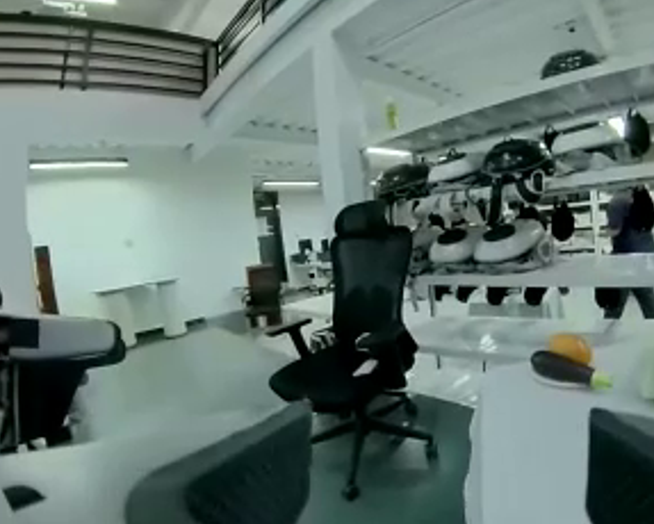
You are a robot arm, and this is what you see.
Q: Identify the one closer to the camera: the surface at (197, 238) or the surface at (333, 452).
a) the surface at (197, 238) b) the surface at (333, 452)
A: b) the surface at (333, 452)
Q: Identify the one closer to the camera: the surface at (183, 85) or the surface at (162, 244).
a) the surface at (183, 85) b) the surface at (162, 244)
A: a) the surface at (183, 85)
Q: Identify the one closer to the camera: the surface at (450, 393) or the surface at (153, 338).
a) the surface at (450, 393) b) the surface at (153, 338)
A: a) the surface at (450, 393)
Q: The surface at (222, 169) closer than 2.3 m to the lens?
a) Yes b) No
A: b) No
